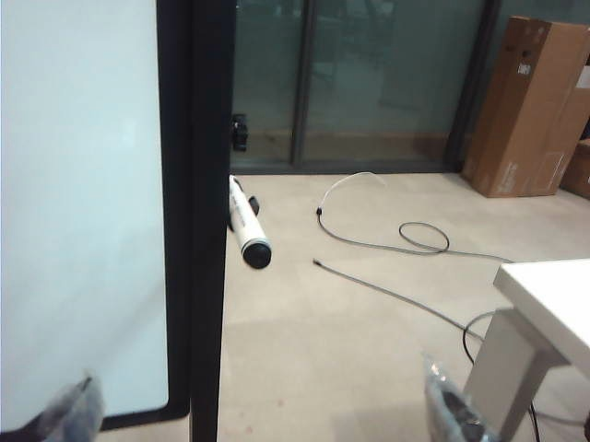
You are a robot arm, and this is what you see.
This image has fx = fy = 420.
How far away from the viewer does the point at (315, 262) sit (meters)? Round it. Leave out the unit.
1.72
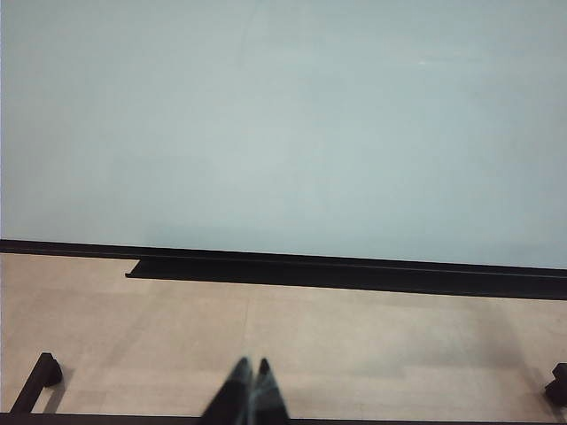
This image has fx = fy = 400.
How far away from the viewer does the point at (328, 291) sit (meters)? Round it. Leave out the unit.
0.64
